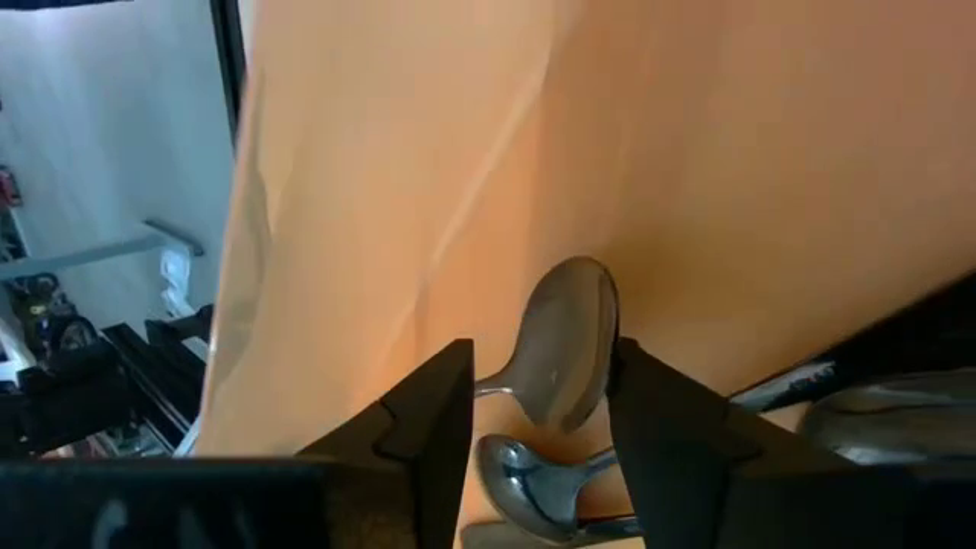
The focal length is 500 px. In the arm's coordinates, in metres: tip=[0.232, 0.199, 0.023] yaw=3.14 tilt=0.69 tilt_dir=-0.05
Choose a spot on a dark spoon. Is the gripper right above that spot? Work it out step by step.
Dark spoon: at (568, 342)
Going straight down, the gripper lands at: (561, 349)
Gap right in the picture ≈ 0.001 m
Gap up in the picture ≈ 0.002 m
Picture right, in the arm's axes = (cos(yaw), sin(yaw)) = (cos(3.14), sin(3.14)) = (-1.000, 0.002)
Picture up, in the arm's axes = (-sin(yaw), cos(yaw)) = (-0.002, -1.000)
Move = gap right × picture right + gap up × picture up = 0.001 × (-1.000, 0.002) + 0.002 × (-0.002, -1.000) = (-0.001, -0.002) m
Target = tip + move = (0.232, 0.199) + (-0.001, -0.002) = (0.231, 0.197) m
Distance to move = √((-0.001)² + (-0.002)²) = 0.002 m
Lined up (within 0.02 m)? 0.002 < 0.02, so yes
